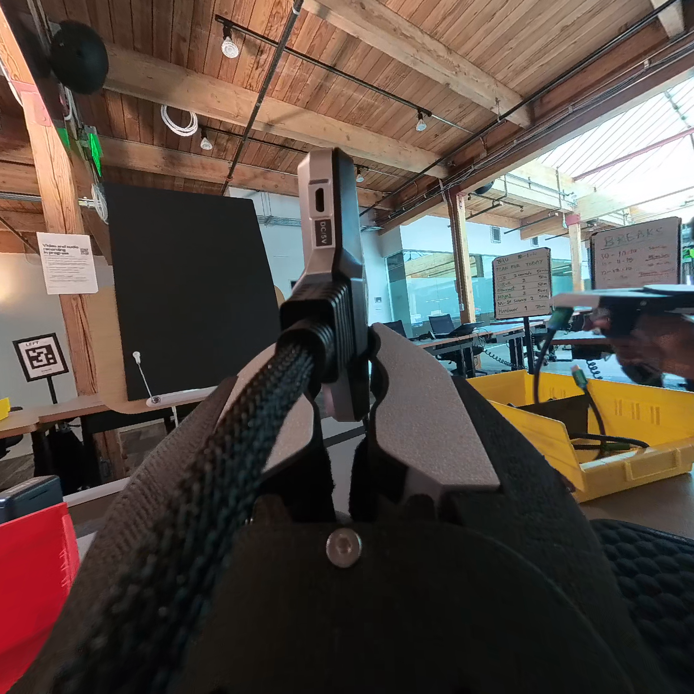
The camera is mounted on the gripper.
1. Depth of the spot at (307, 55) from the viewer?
I'd say 2.65 meters.
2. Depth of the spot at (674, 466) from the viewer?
I'd say 0.35 meters.
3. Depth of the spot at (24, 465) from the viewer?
I'd say 2.93 meters.
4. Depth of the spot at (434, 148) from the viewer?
I'd say 4.31 meters.
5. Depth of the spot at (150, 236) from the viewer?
I'd say 0.57 meters.
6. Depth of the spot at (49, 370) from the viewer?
I'd say 2.17 meters.
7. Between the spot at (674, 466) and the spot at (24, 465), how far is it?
They're about 4.59 meters apart.
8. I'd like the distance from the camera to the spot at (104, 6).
Its depth is about 2.08 meters.
